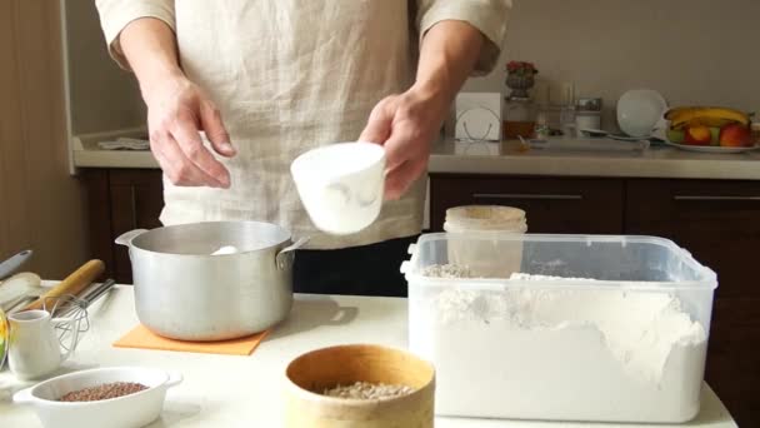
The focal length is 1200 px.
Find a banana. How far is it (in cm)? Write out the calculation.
Position in the image: (704, 117)
Opposite edges: (665, 117), (748, 117)
Size in the image = 748 - 665 = 83 px
Actual size ≈ 20.1 cm
Depth = focal length * actual size / size in the image = 1200 * 20.1 / 83 = 290.6 cm
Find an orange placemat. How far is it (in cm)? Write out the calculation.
Position in the image: (181, 346)
Opposite edges: (114, 342), (258, 346)
Size in the image = sqrt((258 - 114)^2 + (346 - 342)^2) = 144 px
Actual size ≈ 18.0 cm
Depth = focal length * actual size / size in the image = 1200 * 18.0 / 144 = 150.0 cm
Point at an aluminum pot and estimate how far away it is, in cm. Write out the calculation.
Position in the image: (211, 279)
Opposite edges: (134, 279), (291, 277)
Size in the image = sqrt((291 - 134)^2 + (279 - 277)^2) = 157 px
Actual size ≈ 19.4 cm
Depth = focal length * actual size / size in the image = 1200 * 19.4 / 157 = 148.3 cm
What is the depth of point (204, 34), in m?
1.73
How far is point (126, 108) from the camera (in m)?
3.25
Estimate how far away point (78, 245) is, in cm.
286.2
